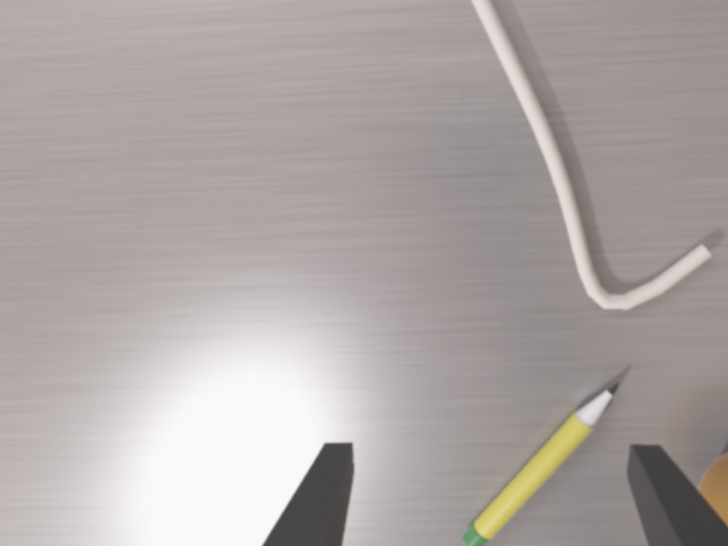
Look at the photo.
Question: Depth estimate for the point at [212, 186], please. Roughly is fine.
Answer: 30 cm

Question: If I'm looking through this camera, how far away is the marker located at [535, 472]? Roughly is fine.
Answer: 32 cm

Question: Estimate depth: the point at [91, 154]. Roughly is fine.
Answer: 30 cm

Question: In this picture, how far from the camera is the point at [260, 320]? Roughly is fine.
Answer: 32 cm

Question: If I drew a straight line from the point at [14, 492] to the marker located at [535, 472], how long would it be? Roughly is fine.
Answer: 26 cm

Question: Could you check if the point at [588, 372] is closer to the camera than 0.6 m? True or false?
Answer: true

